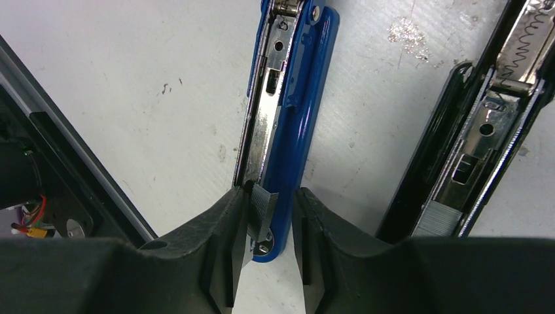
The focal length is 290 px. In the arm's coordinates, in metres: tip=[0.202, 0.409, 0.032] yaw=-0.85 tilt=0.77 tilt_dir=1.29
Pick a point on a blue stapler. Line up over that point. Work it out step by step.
Blue stapler: pixel (299, 23)
Going straight down, the gripper lands at: (269, 191)
Gap right in the image ≈ 0.015 m
Gap up in the image ≈ 0.080 m
Image right, in the arm's axes = (cos(yaw), sin(yaw)) = (cos(-0.85), sin(-0.85)) = (0.660, -0.751)
Image up, in the arm's axes = (-sin(yaw), cos(yaw)) = (0.751, 0.660)
Move = gap right × image right + gap up × image up = 0.015 × (0.660, -0.751) + 0.080 × (0.751, 0.660) = (0.070, 0.042) m
Goal = tip + move = (0.202, 0.409) + (0.070, 0.042) = (0.272, 0.451) m
Length of the move = √(0.070² + 0.042²) = 0.082 m
Lined up already (within 0.02 m)? 0.082 ≥ 0.02, so no
